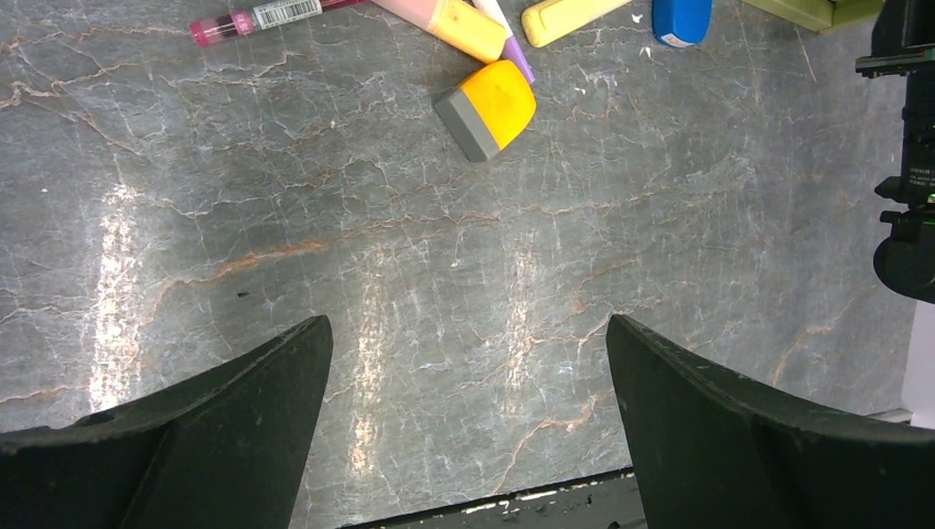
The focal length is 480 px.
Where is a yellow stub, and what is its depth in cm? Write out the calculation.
Location: (497, 90)
Endpoints: (481, 68), (523, 128)
Span in pixels = √((523 - 481)² + (128 - 68)²) = 73 px
True span ≈ 4.2 cm
Distance = focal length × true span / span in pixels = 480 × 4.2 / 73 = 27.6 cm
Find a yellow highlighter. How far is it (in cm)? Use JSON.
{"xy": [544, 24], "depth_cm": 28.9}
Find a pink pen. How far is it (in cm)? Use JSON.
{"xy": [242, 22], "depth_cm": 21.4}
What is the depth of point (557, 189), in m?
0.329
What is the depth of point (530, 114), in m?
0.287
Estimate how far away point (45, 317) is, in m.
0.203
